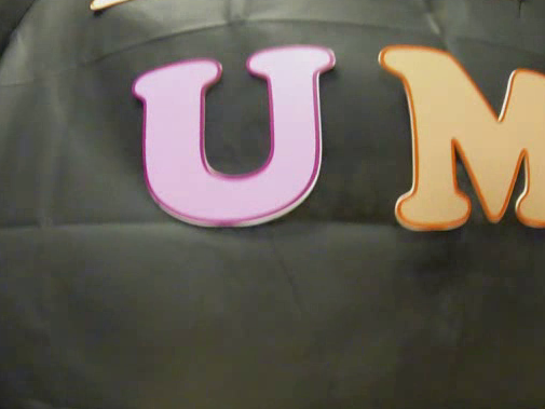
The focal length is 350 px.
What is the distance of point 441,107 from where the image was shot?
40.6cm

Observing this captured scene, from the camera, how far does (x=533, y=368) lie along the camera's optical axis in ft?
1.147

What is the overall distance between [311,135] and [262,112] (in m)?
0.077

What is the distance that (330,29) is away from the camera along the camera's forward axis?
464 millimetres

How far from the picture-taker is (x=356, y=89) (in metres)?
0.437

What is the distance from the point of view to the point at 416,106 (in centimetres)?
41.2

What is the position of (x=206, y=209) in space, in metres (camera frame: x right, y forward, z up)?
(-0.085, 0.438, -0.006)

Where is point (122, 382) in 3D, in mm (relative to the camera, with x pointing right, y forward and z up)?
(-228, 410, -293)

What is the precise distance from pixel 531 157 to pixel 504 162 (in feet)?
0.183

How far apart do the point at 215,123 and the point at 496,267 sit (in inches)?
17.22

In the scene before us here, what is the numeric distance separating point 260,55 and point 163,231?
32.2cm

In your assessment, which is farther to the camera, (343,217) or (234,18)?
(234,18)

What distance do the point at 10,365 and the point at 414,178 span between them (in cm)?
75.0

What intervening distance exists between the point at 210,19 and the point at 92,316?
1.897 ft

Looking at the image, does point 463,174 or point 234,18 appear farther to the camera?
point 234,18

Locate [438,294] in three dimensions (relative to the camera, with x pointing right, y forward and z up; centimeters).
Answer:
(21.3, 38.4, -11.9)

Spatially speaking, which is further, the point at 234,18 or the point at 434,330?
the point at 234,18

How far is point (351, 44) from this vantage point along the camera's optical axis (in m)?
0.452

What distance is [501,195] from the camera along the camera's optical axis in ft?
1.259

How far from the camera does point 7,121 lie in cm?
53.2

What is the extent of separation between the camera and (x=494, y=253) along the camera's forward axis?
1.245ft
